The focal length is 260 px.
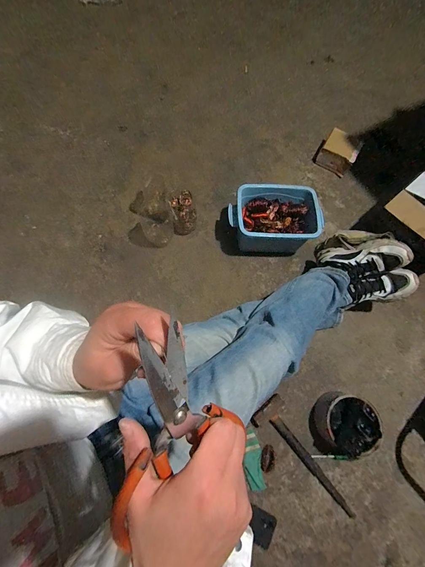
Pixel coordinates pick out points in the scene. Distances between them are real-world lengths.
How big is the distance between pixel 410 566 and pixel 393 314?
64.0cm

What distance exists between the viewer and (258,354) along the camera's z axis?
52.9 centimetres

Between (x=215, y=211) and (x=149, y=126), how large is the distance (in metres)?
0.51

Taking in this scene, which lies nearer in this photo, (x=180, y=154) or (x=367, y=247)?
(x=367, y=247)

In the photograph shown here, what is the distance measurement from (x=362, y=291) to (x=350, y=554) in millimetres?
678

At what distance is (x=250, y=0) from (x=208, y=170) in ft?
3.75

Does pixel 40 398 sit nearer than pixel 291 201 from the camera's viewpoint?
Yes

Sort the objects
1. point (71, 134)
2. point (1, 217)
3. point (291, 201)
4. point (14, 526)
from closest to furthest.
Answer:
point (14, 526) < point (291, 201) < point (1, 217) < point (71, 134)

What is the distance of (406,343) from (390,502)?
43.8 cm

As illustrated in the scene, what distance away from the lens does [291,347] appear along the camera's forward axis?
0.55 m

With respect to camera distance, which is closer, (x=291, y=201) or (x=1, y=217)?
(x=291, y=201)

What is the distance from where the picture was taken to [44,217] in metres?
0.97

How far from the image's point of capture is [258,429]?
770 mm

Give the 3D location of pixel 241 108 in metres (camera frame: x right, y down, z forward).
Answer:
(0.132, -0.798, 1.180)

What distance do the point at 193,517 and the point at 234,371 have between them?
34.7 cm

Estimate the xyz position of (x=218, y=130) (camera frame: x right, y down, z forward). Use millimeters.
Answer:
(27, -666, 1127)

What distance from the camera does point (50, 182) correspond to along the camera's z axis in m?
1.01

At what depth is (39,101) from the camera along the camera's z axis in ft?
3.76

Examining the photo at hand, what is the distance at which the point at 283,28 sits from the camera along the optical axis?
4.319 feet

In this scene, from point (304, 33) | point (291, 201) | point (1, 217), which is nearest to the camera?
point (291, 201)

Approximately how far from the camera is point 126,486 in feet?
0.60

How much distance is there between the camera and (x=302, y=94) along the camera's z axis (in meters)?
1.18

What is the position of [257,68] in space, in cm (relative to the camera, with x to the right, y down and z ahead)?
(22.1, -104.4, 126.2)
